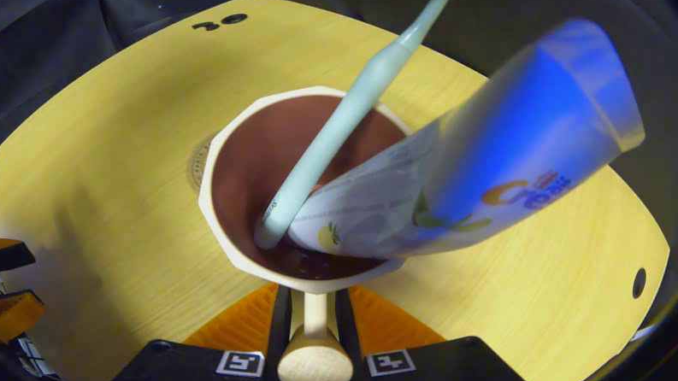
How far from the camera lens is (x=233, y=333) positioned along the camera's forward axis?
85mm

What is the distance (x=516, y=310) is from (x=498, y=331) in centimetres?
2.5

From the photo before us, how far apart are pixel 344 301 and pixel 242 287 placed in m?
0.107

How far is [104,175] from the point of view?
0.235 m

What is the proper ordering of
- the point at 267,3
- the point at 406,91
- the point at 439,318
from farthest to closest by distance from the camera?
1. the point at 267,3
2. the point at 406,91
3. the point at 439,318

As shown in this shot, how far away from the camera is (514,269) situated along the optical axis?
191mm

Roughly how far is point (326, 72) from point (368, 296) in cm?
29.8

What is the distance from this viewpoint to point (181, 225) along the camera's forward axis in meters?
0.212

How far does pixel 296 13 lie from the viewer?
0.418m

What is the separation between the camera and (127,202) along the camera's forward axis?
22.1 centimetres

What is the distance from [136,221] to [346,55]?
343 mm

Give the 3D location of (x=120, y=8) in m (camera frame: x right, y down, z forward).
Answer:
(-0.684, -0.637, 0.468)

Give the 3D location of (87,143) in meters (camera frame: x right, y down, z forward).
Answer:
(-0.344, -0.060, 0.258)

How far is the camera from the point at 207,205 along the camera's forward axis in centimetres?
8.1

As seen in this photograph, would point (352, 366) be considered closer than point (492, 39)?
Yes

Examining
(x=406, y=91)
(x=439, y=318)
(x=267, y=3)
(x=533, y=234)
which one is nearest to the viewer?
(x=439, y=318)

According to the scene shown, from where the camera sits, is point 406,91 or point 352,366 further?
point 406,91

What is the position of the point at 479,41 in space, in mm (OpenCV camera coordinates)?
(188, -206, 272)

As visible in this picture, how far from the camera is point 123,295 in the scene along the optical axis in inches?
6.79

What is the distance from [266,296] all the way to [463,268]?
151mm

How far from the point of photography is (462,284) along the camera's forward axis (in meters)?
0.189

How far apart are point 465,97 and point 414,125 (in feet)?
0.298

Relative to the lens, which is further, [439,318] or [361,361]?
[439,318]
